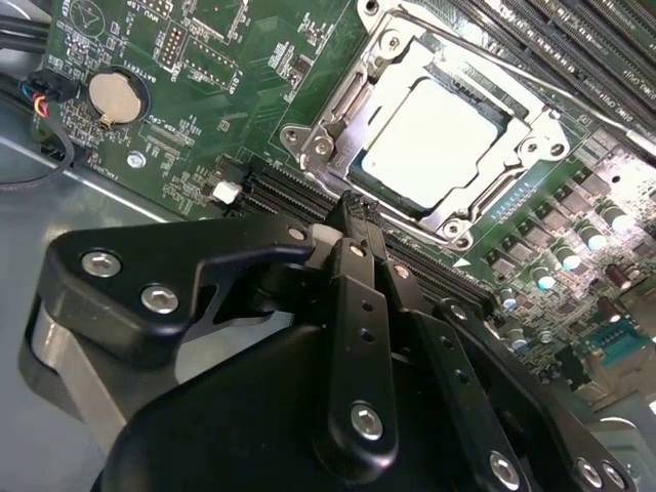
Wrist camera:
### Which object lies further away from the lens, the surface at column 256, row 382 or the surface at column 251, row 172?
The surface at column 251, row 172.

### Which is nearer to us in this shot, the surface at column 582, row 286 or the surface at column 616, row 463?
The surface at column 616, row 463.

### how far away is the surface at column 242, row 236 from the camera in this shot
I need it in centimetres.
9.8 cm.

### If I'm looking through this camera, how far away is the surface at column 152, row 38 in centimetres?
15.0 cm.

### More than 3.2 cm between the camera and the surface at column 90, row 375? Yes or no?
Yes.

